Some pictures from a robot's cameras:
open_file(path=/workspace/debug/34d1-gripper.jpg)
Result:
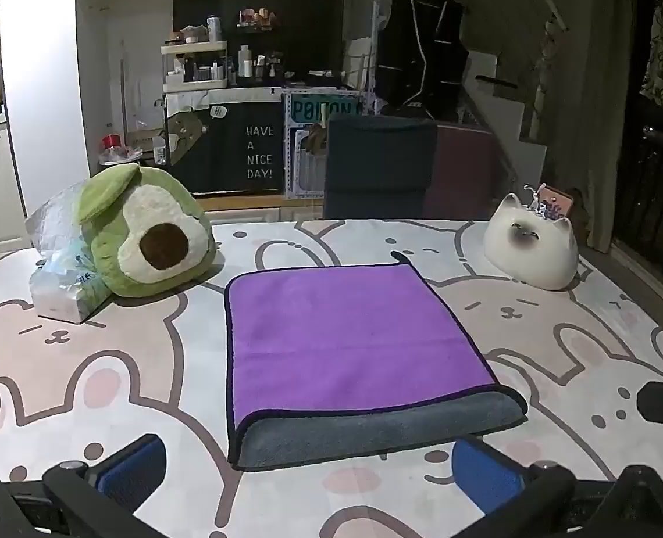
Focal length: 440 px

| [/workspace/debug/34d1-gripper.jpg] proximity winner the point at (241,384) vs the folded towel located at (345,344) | The point at (241,384). |
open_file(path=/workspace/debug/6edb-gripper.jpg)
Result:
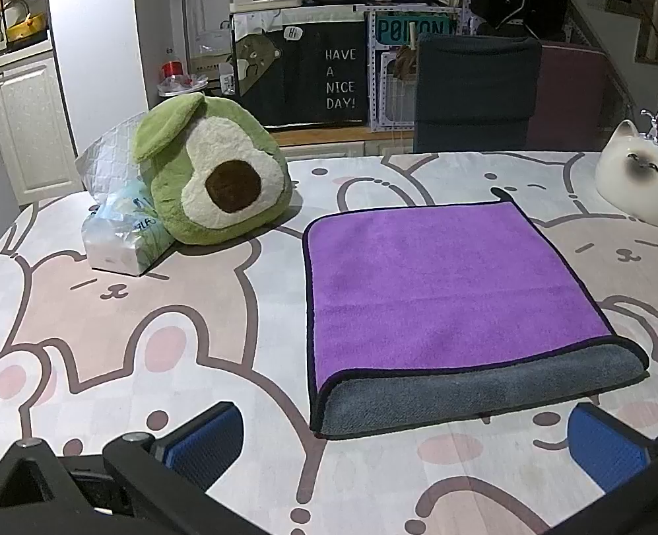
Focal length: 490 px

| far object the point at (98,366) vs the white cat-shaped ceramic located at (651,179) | The white cat-shaped ceramic located at (651,179). |
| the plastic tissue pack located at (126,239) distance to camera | 53 cm. |
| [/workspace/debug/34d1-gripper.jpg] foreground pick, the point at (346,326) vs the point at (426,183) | The point at (346,326). |
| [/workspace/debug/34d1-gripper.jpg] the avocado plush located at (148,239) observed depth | 53 cm. |
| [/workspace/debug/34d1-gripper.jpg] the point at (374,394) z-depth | 42 cm. |
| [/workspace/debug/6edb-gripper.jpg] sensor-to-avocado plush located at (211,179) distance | 55 cm. |
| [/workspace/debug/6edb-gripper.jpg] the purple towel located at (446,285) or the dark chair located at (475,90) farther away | The dark chair. |
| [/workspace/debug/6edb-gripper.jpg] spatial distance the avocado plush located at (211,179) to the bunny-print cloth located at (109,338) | 21 cm. |
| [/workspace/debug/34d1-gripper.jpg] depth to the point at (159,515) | 29 cm. |
